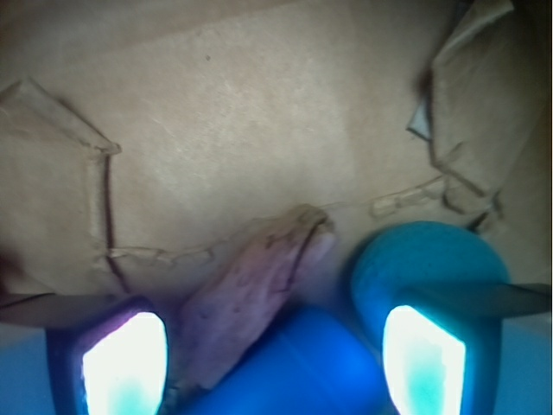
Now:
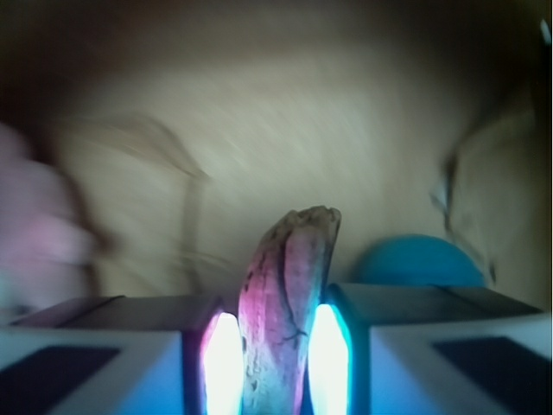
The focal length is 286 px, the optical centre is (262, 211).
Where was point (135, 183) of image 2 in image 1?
[33, 175]
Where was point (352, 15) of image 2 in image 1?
out of view
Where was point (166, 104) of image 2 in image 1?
[55, 66]
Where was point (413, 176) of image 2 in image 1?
[383, 106]
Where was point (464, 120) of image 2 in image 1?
[433, 29]
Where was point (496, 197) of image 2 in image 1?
[487, 118]
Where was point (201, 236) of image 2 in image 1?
[129, 227]
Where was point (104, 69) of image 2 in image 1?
out of view
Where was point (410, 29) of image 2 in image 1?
out of view
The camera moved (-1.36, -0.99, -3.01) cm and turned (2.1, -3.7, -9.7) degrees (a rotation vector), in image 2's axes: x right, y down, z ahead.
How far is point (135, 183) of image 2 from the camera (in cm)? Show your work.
Match in image 1: (33, 175)
Lens distortion: too large to triangulate
Depth ≈ 13.6 cm
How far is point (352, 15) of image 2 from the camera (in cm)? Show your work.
Match in image 1: out of view, so can't triangulate
Depth ≈ 12.5 cm
